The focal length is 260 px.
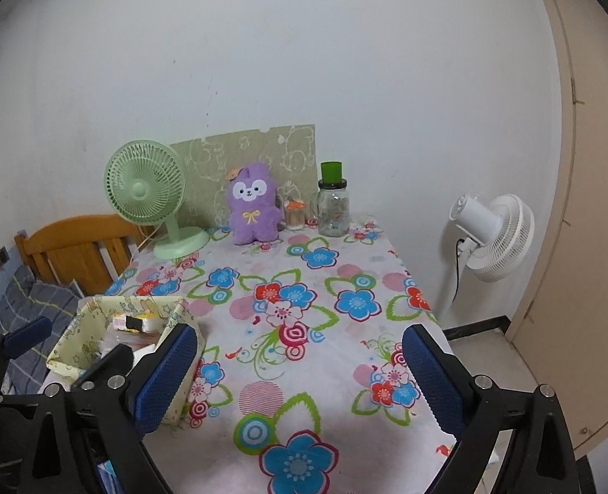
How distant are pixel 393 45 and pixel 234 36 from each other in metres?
0.446

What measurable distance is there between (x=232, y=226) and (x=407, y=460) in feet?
2.042

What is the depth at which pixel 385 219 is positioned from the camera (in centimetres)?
80.1

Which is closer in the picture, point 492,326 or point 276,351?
point 276,351

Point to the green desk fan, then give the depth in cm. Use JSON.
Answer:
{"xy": [149, 201], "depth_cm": 51.6}

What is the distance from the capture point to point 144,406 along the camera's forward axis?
0.058 meters

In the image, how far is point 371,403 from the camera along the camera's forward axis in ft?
0.878

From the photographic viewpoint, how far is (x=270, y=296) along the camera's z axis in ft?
1.547

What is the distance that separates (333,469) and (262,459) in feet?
0.257

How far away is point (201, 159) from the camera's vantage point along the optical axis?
0.694 meters

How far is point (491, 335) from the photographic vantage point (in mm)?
1103

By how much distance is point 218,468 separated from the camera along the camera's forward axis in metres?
0.197

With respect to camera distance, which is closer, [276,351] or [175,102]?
[276,351]

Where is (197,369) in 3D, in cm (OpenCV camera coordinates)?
(-15.4, 17.8, 32.7)

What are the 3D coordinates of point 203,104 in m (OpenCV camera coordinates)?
(-0.282, -0.405, 0.617)

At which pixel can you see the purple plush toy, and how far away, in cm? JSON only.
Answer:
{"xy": [252, 209], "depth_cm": 64.6}

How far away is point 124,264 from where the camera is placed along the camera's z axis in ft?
2.635

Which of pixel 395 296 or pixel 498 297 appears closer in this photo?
pixel 395 296

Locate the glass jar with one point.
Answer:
(333, 207)

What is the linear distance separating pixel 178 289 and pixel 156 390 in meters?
0.492
